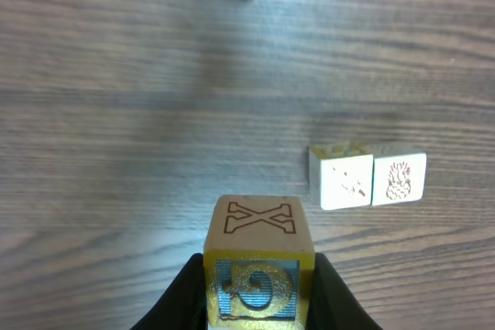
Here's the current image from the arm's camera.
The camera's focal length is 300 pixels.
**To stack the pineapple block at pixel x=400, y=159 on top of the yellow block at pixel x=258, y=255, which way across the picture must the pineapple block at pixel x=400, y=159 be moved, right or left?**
Left

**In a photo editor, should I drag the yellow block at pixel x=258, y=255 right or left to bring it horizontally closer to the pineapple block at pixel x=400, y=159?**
Right

